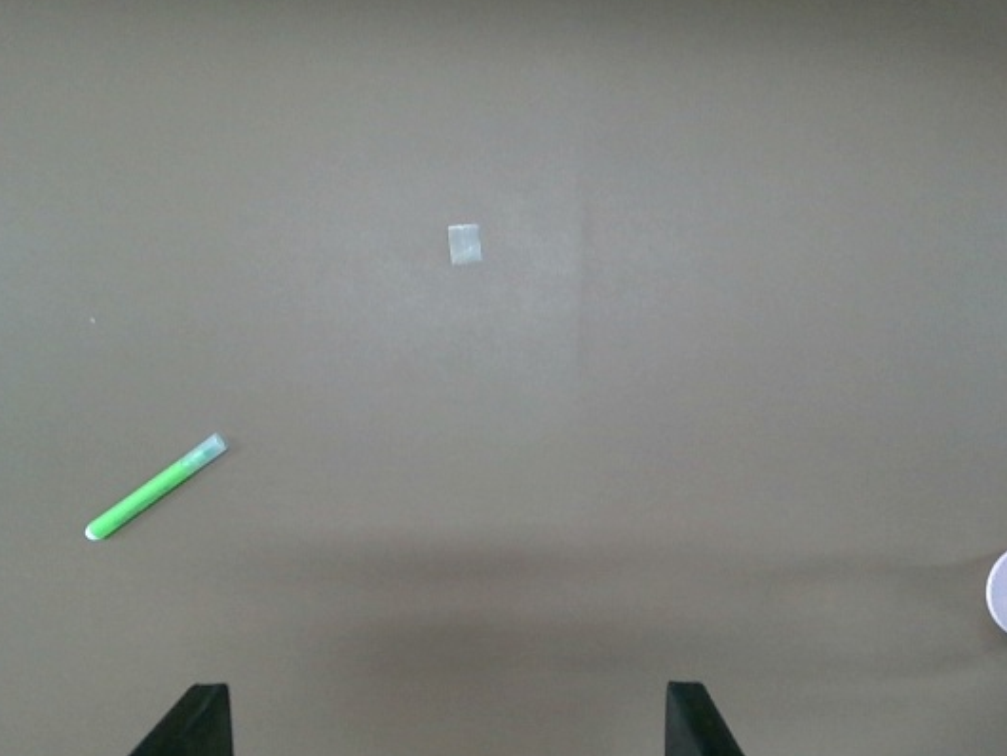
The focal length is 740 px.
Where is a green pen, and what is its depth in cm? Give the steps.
Pixel: (158, 487)
Edge pixels: (87, 538), (223, 440)
Size in the image = √((223 - 87)² + (538 - 440)²) = 168 px
Actual size ≈ 13.4 cm
Distance = focal length · actual size / size in the image = 740 · 13.4 / 168 = 59.0 cm
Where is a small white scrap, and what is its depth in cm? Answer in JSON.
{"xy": [462, 236], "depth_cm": 58.0}
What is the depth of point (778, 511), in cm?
59.1
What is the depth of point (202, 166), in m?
0.58
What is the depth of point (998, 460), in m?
0.59
